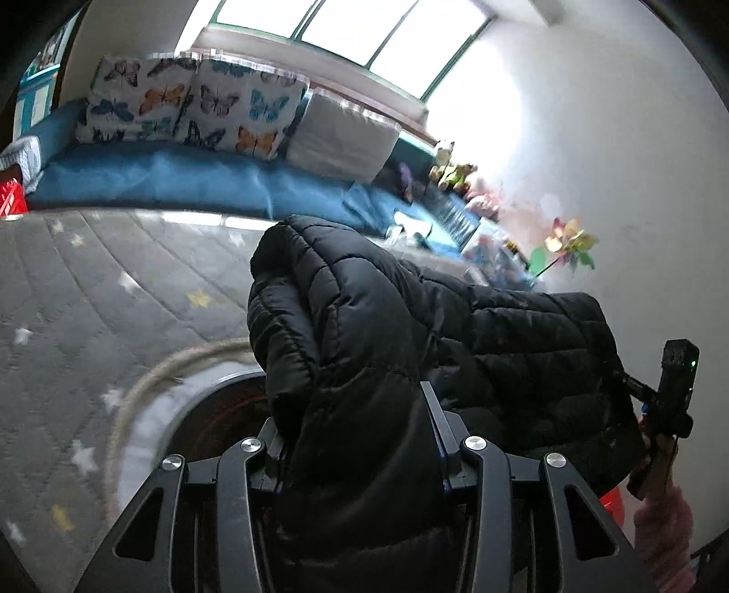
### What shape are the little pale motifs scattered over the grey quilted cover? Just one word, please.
Stars

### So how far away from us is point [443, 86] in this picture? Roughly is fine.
Somewhere near 2.1 m.

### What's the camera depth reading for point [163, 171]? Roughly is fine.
0.8 m.

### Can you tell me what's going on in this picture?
A gripper is holding up a black quilted, puffy piece of fabric over a grey star-patterned cover, with a blue seat and cushions by a window behind it.

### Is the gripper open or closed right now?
It's closed on the black puffy fabric.

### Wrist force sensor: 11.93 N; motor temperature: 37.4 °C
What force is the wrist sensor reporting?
11.93 N

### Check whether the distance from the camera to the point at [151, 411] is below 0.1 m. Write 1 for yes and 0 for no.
0

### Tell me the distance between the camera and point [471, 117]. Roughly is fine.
About 1.9 m.

